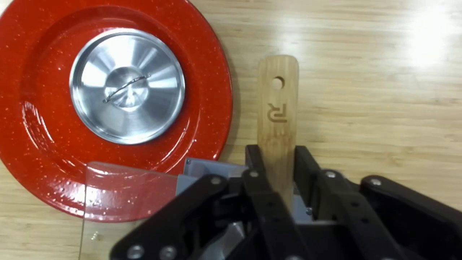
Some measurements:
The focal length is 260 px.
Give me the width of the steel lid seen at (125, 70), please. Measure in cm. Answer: 12.0 cm
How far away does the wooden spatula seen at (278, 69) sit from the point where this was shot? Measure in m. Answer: 0.154 m
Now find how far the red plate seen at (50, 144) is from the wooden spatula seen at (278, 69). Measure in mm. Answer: 267 mm
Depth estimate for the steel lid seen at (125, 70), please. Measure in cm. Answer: 28.1 cm
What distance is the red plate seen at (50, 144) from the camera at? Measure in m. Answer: 0.290 m
